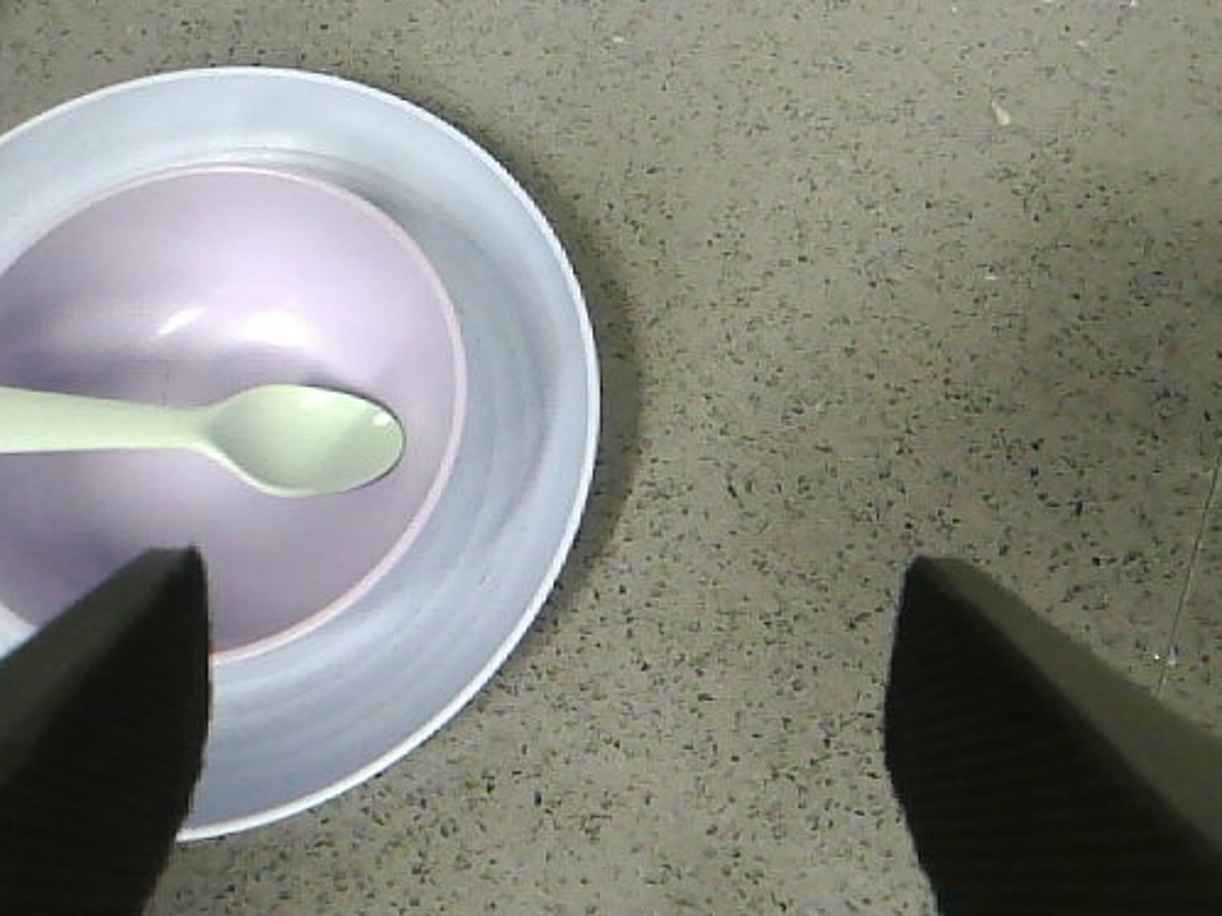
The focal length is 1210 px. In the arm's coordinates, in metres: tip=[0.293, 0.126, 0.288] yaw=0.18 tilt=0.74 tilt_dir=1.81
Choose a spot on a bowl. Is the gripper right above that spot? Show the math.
Bowl: pixel (329, 689)
Going straight down, the gripper lands at: (593, 740)
Offset right in the image ≈ -0.068 m
Offset up in the image ≈ 0.011 m
Image right, in the arm's axes = (cos(yaw), sin(yaw)) = (cos(0.18), sin(0.18)) = (0.984, 0.179)
Image up, in the arm's axes = (-sin(yaw), cos(yaw)) = (-0.179, 0.984)
Move = offset right * image right + offset up * image up = -0.068 * (0.984, 0.179) + 0.011 * (-0.179, 0.984) = (-0.069, -0.001) m
Goal = tip + move = (0.293, 0.126) + (-0.069, -0.001) = (0.224, 0.125) m
Length of the move = sqrt((-0.069)^2 + (-0.001)^2) = 0.069 m
Lined up (within 0.02 m)? 0.069 >= 0.02, so no
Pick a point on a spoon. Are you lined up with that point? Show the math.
Spoon: pixel (297, 439)
Going straight down, the gripper lands at: (593, 740)
Offset right in the image ≈ -0.081 m
Offset up in the image ≈ 0.077 m
Image right, in the arm's axes = (cos(yaw), sin(yaw)) = (cos(0.18), sin(0.18)) = (0.984, 0.179)
Image up, in the arm's axes = (-sin(yaw), cos(yaw)) = (-0.179, 0.984)
Move = offset right * image right + offset up * image up = -0.081 * (0.984, 0.179) + 0.077 * (-0.179, 0.984) = (-0.093, 0.061) m
Goal = tip + move = (0.293, 0.126) + (-0.093, 0.061) = (0.200, 0.187) m
Length of the move = sqrt((-0.093)^2 + 0.061^2) = 0.111 m
Lined up (within 0.02 m)? 0.111 >= 0.02, so no
